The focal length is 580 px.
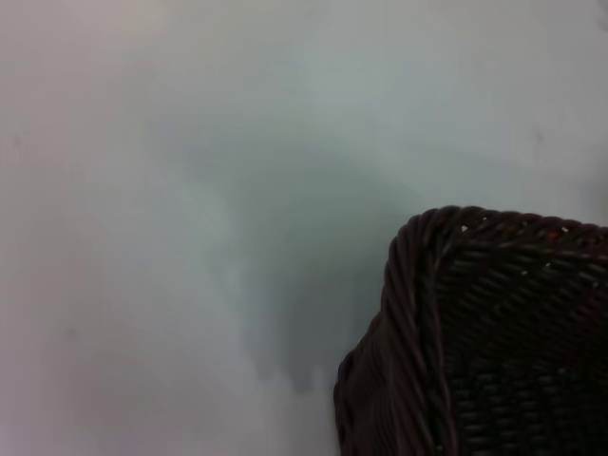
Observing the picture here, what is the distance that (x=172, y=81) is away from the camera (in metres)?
0.311

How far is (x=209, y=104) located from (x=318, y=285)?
0.115 meters

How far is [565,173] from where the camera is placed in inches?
15.70

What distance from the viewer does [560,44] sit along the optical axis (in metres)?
0.475

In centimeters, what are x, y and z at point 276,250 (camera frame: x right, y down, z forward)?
(-1.0, 1.0, 28.8)

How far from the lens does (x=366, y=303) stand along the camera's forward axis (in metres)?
0.291

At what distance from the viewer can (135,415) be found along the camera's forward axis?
9.07 inches

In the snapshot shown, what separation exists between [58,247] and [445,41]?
11.97 inches

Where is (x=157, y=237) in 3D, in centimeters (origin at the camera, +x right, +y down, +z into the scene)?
(-6.5, 0.3, 26.7)

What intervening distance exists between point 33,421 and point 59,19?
7.89 inches

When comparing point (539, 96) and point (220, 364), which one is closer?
point (220, 364)

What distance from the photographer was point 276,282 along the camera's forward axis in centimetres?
28.0

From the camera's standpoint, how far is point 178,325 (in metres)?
0.253

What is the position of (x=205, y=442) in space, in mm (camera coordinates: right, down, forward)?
(-37, 86, 235)

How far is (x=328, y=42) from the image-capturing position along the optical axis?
37.1cm

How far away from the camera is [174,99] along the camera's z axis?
0.306 metres

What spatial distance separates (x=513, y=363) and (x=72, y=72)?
26.3cm

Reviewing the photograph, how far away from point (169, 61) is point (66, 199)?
0.102 metres

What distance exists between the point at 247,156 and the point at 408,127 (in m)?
0.113

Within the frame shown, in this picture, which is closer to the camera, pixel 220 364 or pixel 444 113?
pixel 220 364

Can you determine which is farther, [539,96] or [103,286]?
[539,96]
